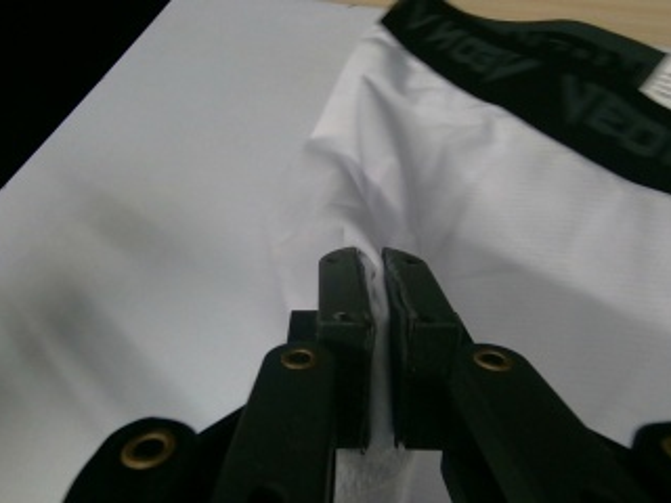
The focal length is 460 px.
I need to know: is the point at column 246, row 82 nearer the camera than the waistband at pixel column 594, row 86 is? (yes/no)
No.
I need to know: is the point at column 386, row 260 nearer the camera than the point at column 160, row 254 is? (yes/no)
Yes.
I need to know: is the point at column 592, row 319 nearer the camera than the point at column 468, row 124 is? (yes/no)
Yes.
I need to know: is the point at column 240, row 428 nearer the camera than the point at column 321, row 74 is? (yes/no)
Yes.
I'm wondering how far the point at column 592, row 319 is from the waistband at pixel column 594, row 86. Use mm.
112
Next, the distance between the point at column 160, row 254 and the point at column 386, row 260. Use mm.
199
